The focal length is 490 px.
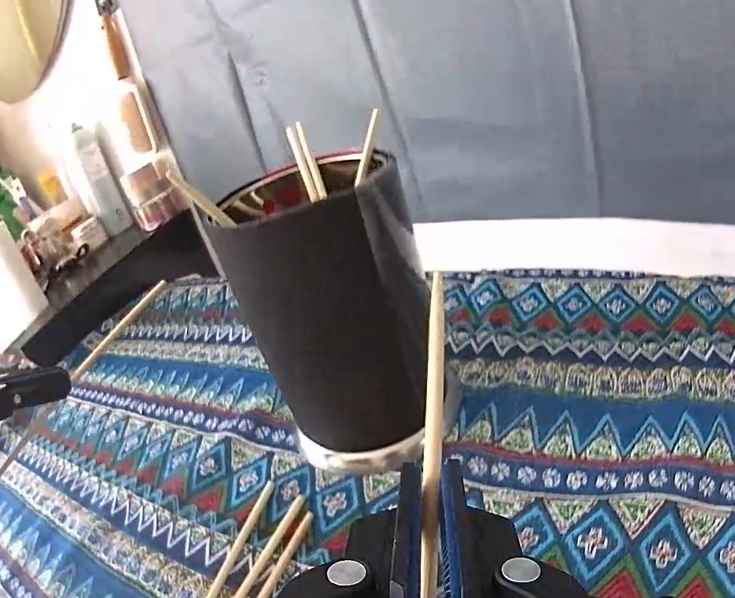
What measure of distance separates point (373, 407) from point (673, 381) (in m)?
0.192

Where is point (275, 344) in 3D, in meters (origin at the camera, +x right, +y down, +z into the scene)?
(-0.050, 0.023, 0.257)

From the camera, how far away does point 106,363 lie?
52.6 cm

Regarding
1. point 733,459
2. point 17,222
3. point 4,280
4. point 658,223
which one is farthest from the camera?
point 17,222

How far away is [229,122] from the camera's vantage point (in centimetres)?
61.1

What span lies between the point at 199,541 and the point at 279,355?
0.440 ft

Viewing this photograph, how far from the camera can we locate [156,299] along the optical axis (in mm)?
636

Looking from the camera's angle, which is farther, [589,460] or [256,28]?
[256,28]

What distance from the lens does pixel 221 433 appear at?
348mm

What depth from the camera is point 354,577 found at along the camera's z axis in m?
0.073

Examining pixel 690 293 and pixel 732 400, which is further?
pixel 690 293

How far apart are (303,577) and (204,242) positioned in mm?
763

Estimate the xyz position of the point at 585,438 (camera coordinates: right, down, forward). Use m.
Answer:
(0.126, 0.079, 0.253)

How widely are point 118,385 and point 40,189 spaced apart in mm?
652

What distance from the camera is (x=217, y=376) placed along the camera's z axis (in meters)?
0.426

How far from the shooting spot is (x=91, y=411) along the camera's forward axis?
0.444m

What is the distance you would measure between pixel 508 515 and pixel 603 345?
5.93 inches

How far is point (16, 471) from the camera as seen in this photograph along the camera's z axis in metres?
0.392

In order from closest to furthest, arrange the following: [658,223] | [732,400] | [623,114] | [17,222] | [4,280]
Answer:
[732,400] → [623,114] → [658,223] → [4,280] → [17,222]

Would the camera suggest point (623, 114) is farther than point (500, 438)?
Yes

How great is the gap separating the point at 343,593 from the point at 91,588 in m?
0.298

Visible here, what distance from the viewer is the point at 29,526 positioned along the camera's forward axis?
317 mm

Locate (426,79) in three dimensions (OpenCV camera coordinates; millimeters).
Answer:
(55, -227, 461)
